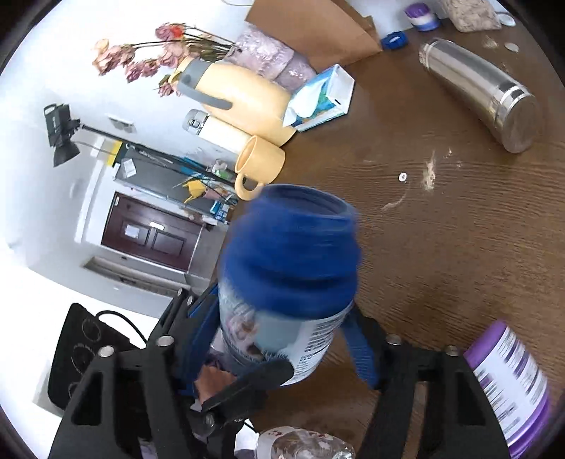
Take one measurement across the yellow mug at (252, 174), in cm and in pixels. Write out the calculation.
True size ≈ 13.3 cm
Edge pixels: (239, 197), (271, 143)
Size in the image = √((271 - 239)² + (197 - 143)²) = 63 px
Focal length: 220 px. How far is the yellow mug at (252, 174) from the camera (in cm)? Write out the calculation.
Depth = focal length · true size / size in the image = 220 · 13.3 / 63 = 46.4 cm
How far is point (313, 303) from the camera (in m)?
0.077
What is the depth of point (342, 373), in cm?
18.5
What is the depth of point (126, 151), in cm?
212.8
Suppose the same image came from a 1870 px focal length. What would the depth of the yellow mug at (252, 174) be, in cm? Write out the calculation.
Depth = focal length · true size / size in the image = 1870 · 13.3 / 63 = 394.8 cm
